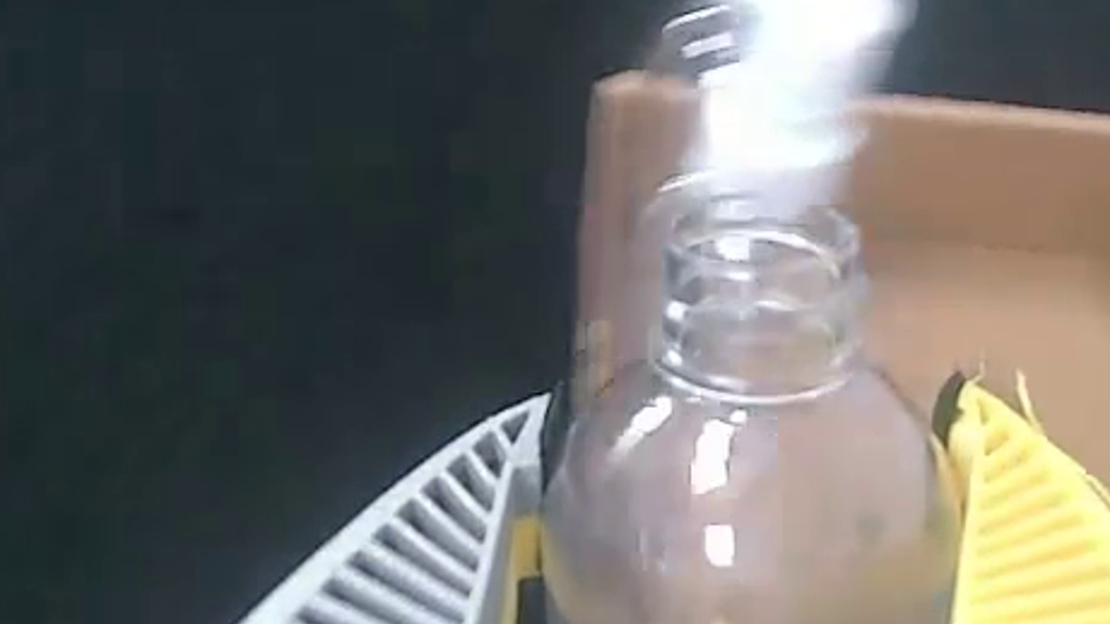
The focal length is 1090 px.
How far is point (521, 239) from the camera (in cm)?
30.0
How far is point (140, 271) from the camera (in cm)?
27.5
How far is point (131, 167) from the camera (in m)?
0.292
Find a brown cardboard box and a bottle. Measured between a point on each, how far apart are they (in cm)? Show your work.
Brown cardboard box: pixel (1058, 246), depth ~ 32.2 cm
Bottle: pixel (752, 524), depth ~ 10.6 cm
Gap in the image plane ~ 10.2 cm
Depth gap = 32.2 - 10.6 = 21.6 cm
Distance = sqrt(gap in the image plane**2 + depth gap**2) = sqrt(10.2**2 + 21.6**2) = 23.9 cm
